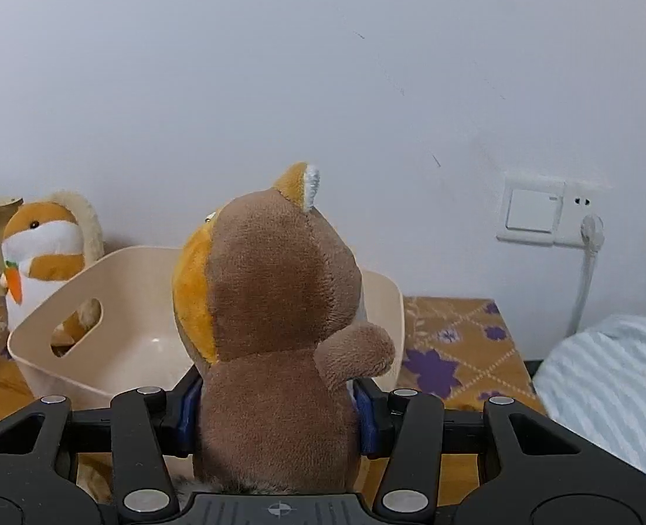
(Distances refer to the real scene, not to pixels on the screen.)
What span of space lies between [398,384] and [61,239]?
39.1 cm

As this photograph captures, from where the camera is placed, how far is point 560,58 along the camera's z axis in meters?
0.438

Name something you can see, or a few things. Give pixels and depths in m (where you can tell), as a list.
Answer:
- hamster plush (44,254): 0.405 m
- wall switch (531,210): 0.522 m
- container (65,330)
- beige tub (390,307)

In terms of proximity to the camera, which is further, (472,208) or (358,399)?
(472,208)

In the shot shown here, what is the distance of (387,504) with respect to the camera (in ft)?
0.190

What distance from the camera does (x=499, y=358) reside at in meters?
0.465

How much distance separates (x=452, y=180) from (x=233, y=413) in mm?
477

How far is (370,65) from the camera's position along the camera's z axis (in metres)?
0.462

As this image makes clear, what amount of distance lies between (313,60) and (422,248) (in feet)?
0.883

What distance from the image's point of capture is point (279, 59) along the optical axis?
46.2 centimetres

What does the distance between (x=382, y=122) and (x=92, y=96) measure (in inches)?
14.51

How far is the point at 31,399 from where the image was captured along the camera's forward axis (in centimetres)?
37.4

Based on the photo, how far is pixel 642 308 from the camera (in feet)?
1.903

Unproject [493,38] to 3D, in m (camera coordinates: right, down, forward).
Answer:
(0.205, -0.260, 0.437)

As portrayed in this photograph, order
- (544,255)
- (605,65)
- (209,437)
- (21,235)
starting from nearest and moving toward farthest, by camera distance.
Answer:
1. (209,437)
2. (21,235)
3. (605,65)
4. (544,255)

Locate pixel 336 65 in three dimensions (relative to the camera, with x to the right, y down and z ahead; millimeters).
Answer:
(19, -224, 464)

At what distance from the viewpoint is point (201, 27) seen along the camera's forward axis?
44.5 cm

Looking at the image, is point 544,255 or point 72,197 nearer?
point 72,197
